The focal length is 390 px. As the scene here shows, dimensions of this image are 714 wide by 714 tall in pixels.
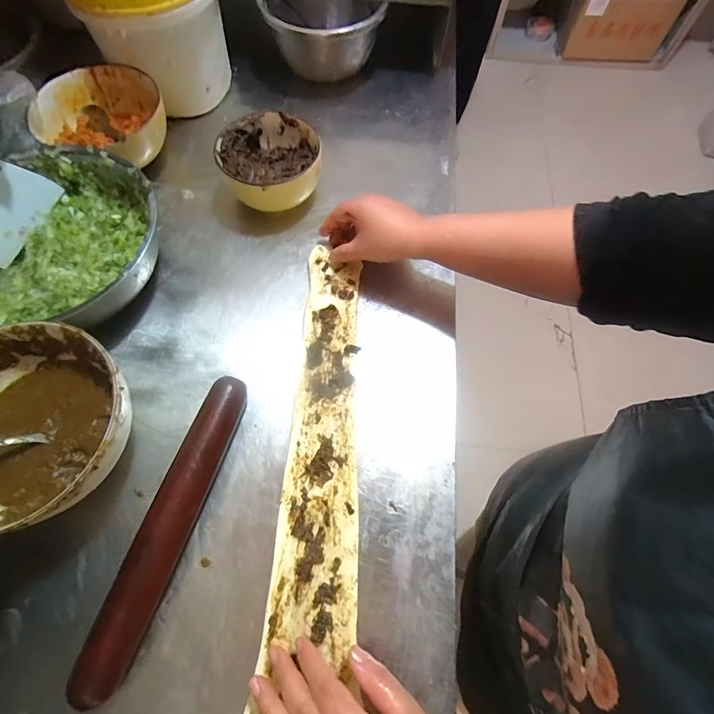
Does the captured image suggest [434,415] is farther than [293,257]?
No

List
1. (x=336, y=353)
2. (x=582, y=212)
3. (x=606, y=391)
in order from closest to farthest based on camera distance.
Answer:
(x=582, y=212), (x=336, y=353), (x=606, y=391)

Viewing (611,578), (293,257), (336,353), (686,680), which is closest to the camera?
(686,680)

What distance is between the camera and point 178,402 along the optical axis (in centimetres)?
41.2

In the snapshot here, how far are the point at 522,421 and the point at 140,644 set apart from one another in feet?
4.29

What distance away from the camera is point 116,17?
455 mm

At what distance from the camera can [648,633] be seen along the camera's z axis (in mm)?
171

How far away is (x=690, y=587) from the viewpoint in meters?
0.16

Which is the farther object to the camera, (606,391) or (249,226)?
(606,391)

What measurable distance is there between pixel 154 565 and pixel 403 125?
64.6 centimetres

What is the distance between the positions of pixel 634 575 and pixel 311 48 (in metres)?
0.70

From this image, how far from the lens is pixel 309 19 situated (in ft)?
2.06

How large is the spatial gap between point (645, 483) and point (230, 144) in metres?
0.54

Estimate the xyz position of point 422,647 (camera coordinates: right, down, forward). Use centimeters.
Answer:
(5.6, 24.6, 32.9)

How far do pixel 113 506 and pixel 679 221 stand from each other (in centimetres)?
52.1

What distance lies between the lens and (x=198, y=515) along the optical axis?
1.187ft

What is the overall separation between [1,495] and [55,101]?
49.9 cm

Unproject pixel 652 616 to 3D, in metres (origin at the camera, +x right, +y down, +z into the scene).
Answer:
(0.130, 0.114, 0.171)

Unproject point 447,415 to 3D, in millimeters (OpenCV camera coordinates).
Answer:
(97, 63, 417)

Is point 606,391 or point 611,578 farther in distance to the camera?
point 606,391

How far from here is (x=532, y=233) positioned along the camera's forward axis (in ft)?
1.14

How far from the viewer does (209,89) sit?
0.57 meters

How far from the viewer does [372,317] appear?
458 millimetres
